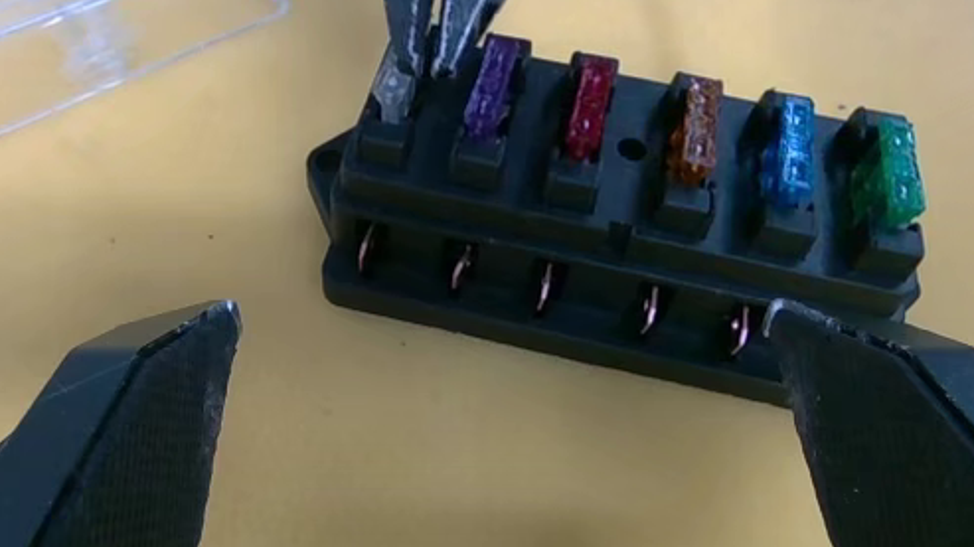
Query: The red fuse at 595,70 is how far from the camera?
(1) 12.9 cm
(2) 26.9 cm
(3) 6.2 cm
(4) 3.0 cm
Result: 1
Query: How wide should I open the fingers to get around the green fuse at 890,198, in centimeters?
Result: 1.0 cm.
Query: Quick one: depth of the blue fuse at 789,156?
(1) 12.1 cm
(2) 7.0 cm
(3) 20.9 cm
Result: 1
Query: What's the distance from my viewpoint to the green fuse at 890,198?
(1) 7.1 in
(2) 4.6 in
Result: 2
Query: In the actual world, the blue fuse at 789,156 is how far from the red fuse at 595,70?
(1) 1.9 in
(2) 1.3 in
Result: 2
